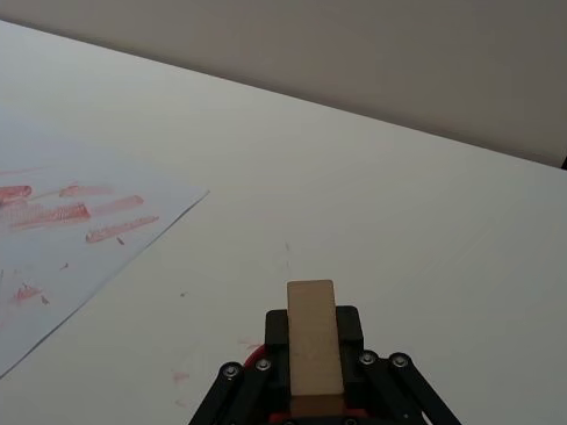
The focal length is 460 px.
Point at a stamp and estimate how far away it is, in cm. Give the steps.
Location: (315, 346)
Edge pixels: (289, 349), (338, 346)
Size in the image = √((338 - 289)² + (349 - 346)²) = 49 px
True size ≈ 1.6 cm
Depth = focal length × true size / size in the image = 460 × 1.6 / 49 = 15.0 cm
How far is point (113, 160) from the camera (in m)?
0.325
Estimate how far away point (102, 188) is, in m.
0.300
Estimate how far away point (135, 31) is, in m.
0.453
